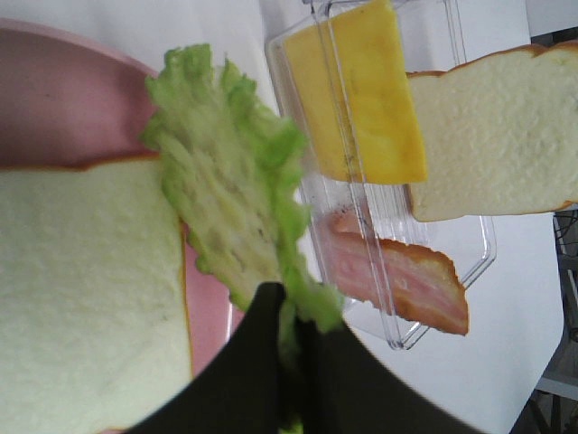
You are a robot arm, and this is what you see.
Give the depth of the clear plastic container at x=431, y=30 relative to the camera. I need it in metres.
0.359

